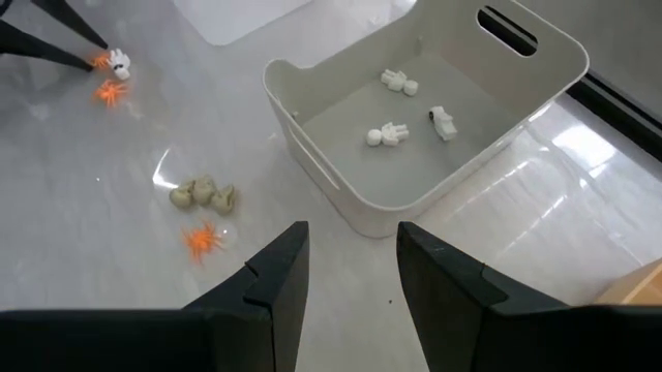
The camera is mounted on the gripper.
Sliding the orange spider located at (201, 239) straight sideways out of the frame, which way is the shorter trip, right or left?
a: left
b: right
-> a
What sign is the orange spider's horizontal offset from centre if leftward counts as positive, negative or positive?
a: positive
b: negative
-> a
